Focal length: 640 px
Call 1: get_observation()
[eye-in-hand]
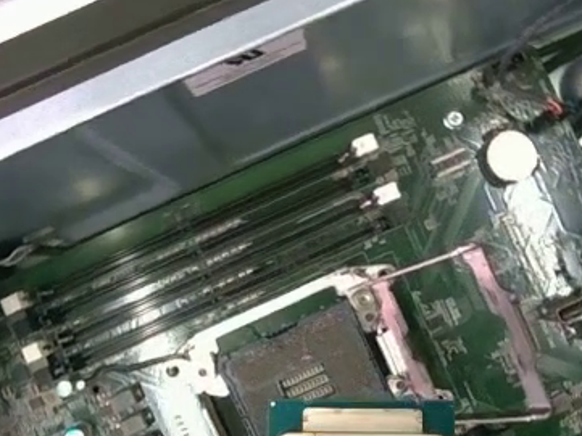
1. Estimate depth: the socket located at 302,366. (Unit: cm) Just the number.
25.5
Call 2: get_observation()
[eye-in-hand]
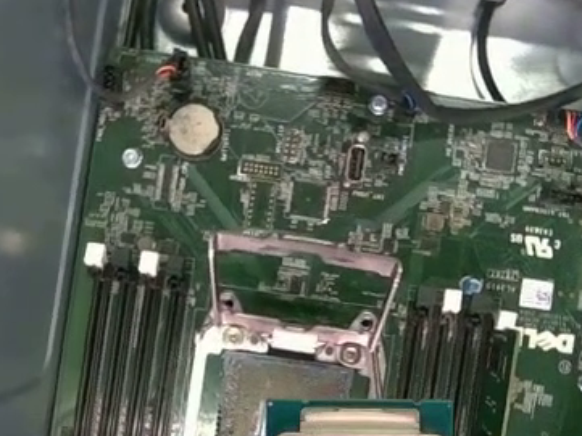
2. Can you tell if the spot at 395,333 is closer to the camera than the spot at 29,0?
No.
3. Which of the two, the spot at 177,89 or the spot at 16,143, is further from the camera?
spot at 177,89
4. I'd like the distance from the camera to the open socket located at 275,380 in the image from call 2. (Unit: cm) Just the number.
25.0
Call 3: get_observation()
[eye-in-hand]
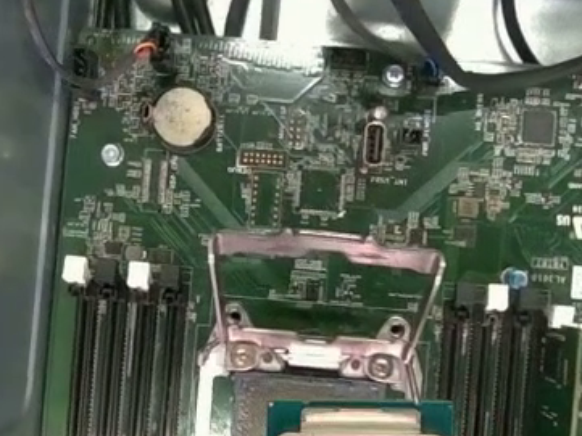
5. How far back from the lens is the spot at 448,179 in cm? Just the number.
22.1
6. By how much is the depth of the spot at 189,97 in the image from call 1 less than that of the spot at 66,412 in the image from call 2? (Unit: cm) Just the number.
9.5
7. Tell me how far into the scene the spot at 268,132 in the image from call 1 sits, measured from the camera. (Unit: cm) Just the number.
23.2
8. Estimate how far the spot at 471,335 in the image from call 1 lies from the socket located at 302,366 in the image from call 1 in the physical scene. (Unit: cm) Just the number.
7.0
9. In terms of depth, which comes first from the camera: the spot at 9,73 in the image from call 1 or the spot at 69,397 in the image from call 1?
spot at 9,73 in the image from call 1
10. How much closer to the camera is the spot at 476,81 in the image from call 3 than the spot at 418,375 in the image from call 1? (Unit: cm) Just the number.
3.5
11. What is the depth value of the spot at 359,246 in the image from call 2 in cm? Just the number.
25.6
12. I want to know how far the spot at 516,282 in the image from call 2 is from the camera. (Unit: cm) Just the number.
25.3
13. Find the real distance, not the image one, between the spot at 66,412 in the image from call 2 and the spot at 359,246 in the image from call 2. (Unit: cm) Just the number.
13.5
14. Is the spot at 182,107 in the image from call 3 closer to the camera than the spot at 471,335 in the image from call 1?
Yes.
